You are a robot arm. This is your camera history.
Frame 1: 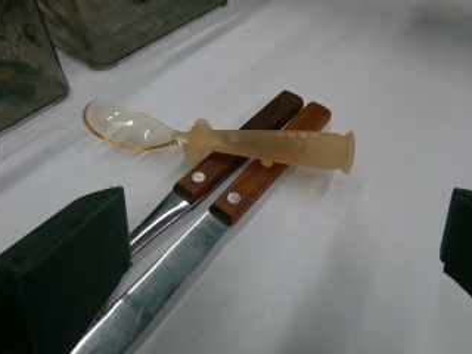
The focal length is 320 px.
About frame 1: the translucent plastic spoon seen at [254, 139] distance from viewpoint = 6.0 inches
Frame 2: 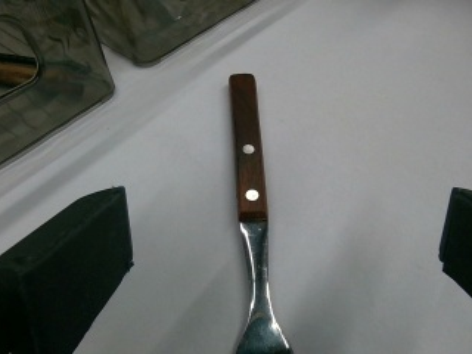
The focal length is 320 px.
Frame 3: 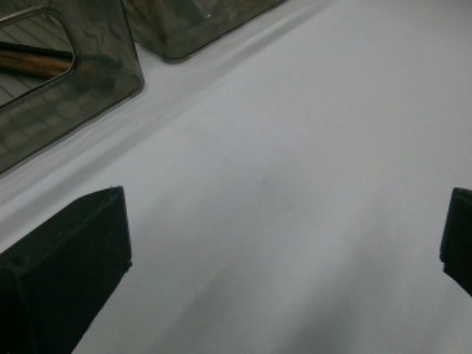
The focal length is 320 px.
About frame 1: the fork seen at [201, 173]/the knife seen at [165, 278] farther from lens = The fork
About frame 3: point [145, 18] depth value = 7.8 inches
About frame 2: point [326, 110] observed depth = 7.5 inches
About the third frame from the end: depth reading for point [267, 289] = 5.0 inches
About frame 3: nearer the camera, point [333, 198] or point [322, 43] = Point [333, 198]
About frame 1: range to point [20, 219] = 5.6 inches
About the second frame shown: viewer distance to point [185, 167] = 6.5 inches
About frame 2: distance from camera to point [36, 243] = 2.5 inches
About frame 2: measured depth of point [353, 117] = 7.3 inches
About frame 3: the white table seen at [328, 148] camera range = 6.6 inches
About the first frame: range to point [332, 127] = 7.6 inches
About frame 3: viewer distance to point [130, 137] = 6.9 inches
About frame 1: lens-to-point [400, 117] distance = 8.0 inches
